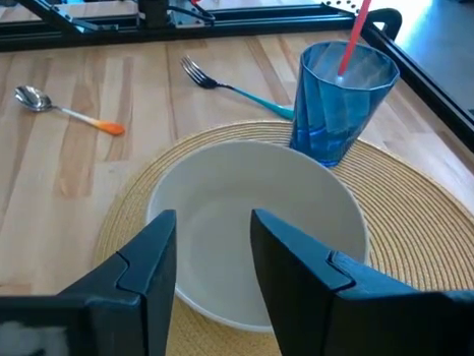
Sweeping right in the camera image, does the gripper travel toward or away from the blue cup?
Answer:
toward
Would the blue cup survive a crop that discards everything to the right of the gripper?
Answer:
no
